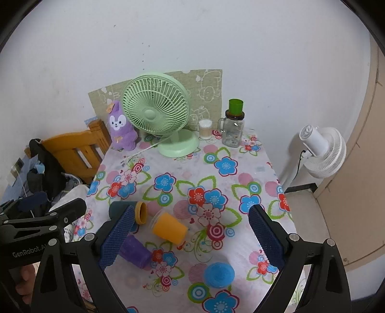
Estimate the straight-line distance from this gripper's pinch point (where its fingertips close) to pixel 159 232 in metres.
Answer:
0.244

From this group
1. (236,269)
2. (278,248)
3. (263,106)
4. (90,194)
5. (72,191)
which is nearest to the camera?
(278,248)

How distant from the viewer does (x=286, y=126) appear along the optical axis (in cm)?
66.2

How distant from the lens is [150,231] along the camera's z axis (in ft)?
1.230

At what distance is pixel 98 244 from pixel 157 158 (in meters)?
0.521

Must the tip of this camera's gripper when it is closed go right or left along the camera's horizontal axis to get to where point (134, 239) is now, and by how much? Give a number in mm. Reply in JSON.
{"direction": "left", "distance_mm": 141}

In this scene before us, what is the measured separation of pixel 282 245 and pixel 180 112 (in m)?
0.394

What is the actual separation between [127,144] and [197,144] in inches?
11.86

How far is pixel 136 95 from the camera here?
0.350 m

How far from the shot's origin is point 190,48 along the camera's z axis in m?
0.423

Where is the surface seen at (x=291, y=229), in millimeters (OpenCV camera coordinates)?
(289, 189, 326)

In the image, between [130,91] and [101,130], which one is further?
[101,130]

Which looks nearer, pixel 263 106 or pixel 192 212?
pixel 192 212

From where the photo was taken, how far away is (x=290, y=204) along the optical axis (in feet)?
3.599

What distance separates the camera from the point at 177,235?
0.319m

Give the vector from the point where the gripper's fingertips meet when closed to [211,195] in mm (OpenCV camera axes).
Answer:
(59, 58, 312)

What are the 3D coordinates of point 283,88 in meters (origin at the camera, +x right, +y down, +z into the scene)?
(0.421, -0.350, 0.515)

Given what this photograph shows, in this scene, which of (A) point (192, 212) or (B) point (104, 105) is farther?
(B) point (104, 105)

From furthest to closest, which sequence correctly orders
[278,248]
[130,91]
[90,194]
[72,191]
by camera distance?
[72,191] → [90,194] → [130,91] → [278,248]

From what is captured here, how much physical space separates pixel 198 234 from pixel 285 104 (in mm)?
684

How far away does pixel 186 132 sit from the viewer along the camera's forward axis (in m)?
0.642

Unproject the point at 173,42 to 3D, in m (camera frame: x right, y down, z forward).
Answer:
(-0.066, -0.447, 0.401)

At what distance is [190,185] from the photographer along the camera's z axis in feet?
1.555

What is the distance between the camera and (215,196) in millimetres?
438

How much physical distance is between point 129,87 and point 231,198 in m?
0.442

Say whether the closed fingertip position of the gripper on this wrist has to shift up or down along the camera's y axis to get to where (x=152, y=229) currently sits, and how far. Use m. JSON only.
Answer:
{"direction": "down", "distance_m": 0.118}

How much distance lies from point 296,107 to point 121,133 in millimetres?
852
